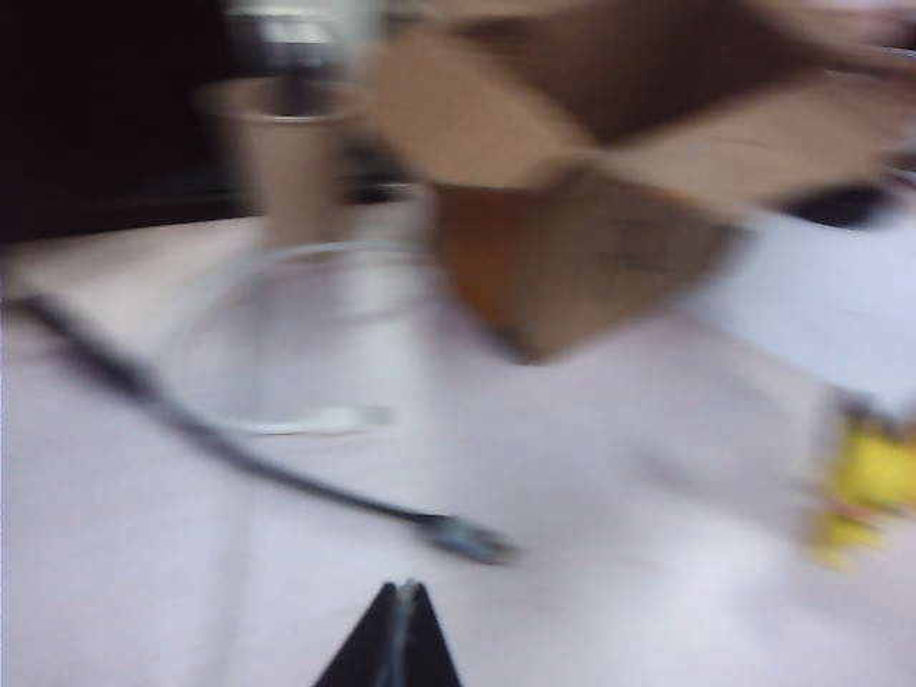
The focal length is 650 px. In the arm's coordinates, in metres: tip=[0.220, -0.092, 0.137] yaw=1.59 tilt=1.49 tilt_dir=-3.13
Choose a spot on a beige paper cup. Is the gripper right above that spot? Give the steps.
Beige paper cup: pixel (288, 159)
Where the gripper would land: below the image
Offset right in the image ≈ -0.089 m
Offset up in the image ≈ 0.289 m
Image right, in the arm's axes = (cos(yaw), sin(yaw)) = (cos(1.59), sin(1.59)) = (-0.019, 1.000)
Image up, in the arm's axes = (-sin(yaw), cos(yaw)) = (-1.000, -0.019)
Move = offset right × image right + offset up × image up = -0.089 × (-0.019, 1.000) + 0.289 × (-1.000, -0.019) = (-0.287, -0.094) m
Target = tip + move = (0.220, -0.092) + (-0.287, -0.094) = (-0.067, -0.186) m
Distance to move = √((-0.287)² + (-0.094)²) = 0.302 m
Lined up (within 0.02 m)? 0.302 ≥ 0.02, so no
